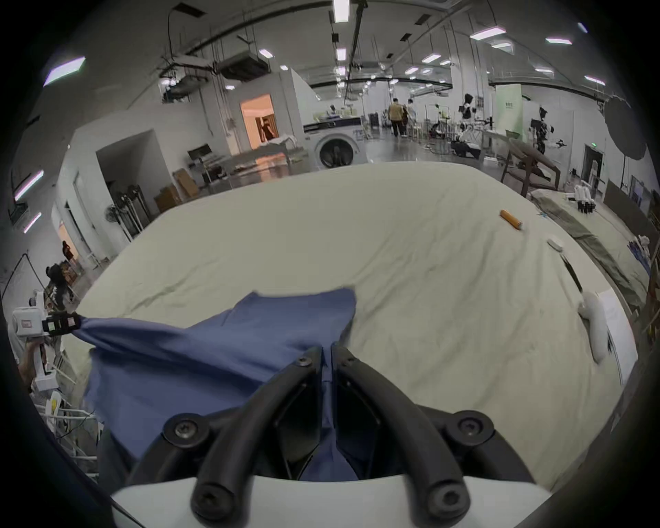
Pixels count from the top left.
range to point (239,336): 0.18m.
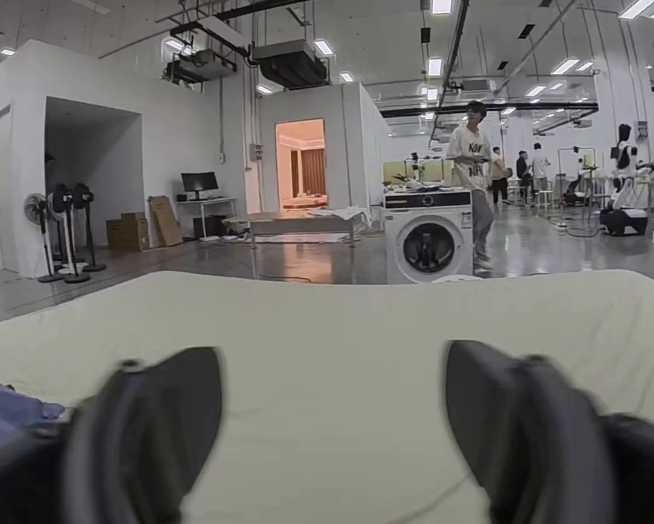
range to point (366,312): 0.99m.
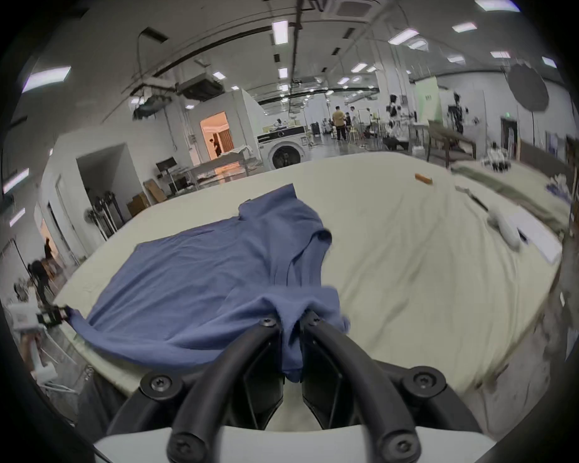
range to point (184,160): 5.74m.
